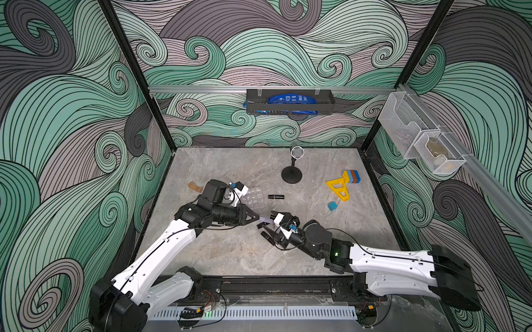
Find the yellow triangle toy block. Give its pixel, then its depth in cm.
(339, 186), 106.5 cm
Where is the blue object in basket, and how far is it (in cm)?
(282, 99), 94.5 cm
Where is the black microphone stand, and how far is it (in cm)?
(291, 174), 109.2 cm
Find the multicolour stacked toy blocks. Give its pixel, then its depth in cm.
(353, 176), 107.0 cm
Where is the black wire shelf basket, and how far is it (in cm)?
(261, 102), 95.9 cm
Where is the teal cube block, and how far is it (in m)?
(332, 206), 0.972 m
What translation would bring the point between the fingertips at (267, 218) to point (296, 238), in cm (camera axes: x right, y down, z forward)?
8.5, 3.9, -8.4
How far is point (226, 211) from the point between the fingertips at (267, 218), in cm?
15.4
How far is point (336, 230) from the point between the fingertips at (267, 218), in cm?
22.9
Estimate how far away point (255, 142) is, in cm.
125.2
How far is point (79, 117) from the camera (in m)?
0.628
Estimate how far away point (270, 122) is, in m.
1.148
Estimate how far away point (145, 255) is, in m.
0.442
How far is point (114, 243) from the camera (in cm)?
77.4
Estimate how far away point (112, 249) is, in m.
0.765
